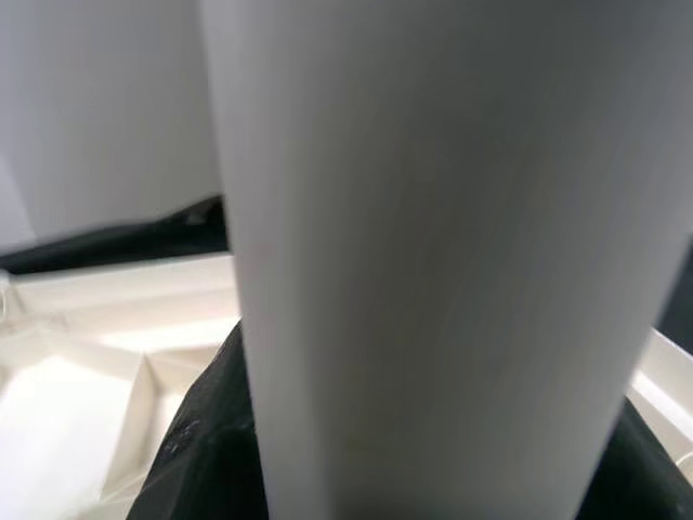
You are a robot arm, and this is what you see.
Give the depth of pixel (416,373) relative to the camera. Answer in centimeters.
The depth is 5.3 centimetres.

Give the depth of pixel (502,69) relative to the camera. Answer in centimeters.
The depth is 4.2 centimetres.

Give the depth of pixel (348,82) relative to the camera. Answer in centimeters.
The depth is 4.4 centimetres.

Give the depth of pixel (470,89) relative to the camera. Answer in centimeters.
The depth is 4.2 centimetres.

